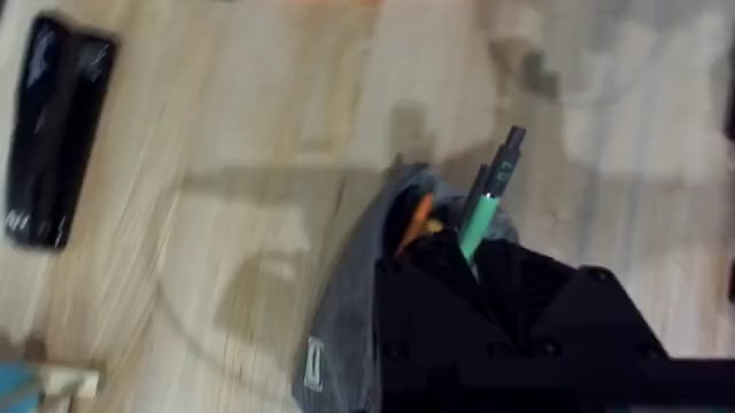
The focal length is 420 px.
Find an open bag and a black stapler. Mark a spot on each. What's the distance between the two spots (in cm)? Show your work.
Open bag: pixel (349, 310), depth ≈ 30.2 cm
Black stapler: pixel (56, 130), depth ≈ 32.5 cm
Offset in the image plane ≈ 26.5 cm
Depth offset = 32.5 - 30.2 = 2.3 cm
Straight-line distance = sqrt(offset in the image plane^2 + depth offset^2) = sqrt(26.5^2 + 2.3^2) = 26.6 cm
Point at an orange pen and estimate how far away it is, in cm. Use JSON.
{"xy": [416, 218], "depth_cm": 35.0}
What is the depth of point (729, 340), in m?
0.422
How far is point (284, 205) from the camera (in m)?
0.377
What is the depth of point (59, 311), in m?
0.349
